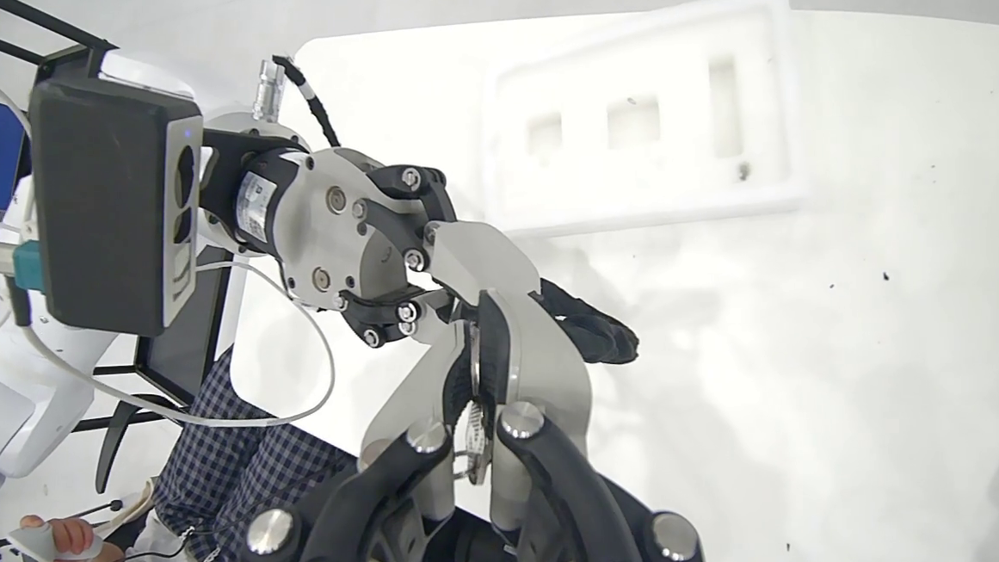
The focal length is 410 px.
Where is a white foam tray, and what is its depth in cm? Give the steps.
Location: (638, 133)
Opposite edges: (483, 131), (797, 95)
Size in the image = sqrt((797 - 483)**2 + (131 - 95)**2) = 316 px
True size ~ 30.7 cm
Depth = focal length * true size / size in the image = 410 * 30.7 / 316 = 39.8 cm
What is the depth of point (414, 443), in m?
0.083
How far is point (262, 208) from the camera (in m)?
0.193
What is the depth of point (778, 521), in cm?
37.1
